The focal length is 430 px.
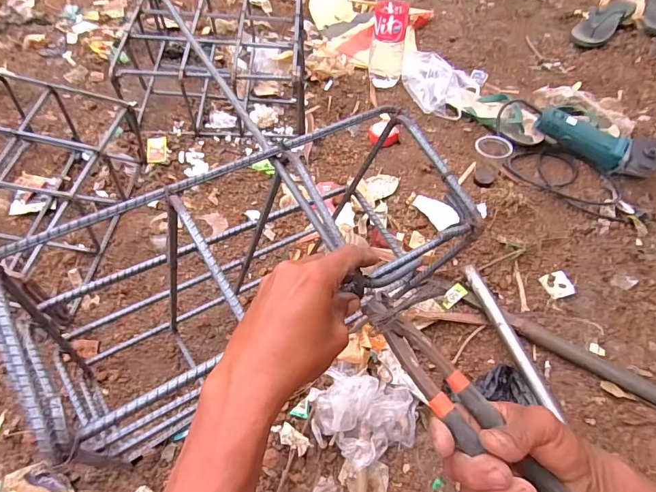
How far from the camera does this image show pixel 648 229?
0.870 m

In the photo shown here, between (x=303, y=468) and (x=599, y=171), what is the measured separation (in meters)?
0.876

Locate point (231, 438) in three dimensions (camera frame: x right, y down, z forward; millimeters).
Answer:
(-55, 109, 242)

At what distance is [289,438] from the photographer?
606 mm

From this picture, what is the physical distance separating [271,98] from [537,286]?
75.7cm

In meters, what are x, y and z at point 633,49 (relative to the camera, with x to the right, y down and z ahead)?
(0.913, -0.587, 1.281)

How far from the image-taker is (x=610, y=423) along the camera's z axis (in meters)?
0.624

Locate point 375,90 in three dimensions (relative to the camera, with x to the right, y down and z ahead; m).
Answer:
(0.125, -0.408, 1.121)

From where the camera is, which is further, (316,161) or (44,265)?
(316,161)

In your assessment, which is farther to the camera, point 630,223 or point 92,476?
point 630,223

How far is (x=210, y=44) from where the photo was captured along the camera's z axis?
1.186 metres

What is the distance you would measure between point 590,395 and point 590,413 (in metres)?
0.029

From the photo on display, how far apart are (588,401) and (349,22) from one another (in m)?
1.158

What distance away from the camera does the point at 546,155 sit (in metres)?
0.997

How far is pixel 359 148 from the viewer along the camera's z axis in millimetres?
996

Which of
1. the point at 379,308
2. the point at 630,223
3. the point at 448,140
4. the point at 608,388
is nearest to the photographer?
the point at 379,308

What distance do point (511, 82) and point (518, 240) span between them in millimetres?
578

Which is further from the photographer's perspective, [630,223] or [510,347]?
[630,223]

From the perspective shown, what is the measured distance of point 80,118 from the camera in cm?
100.2

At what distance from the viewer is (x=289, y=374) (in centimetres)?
26.6

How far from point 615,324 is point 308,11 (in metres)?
1.133

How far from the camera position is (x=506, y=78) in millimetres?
1196

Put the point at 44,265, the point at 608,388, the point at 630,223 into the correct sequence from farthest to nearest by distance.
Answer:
the point at 630,223 > the point at 44,265 > the point at 608,388
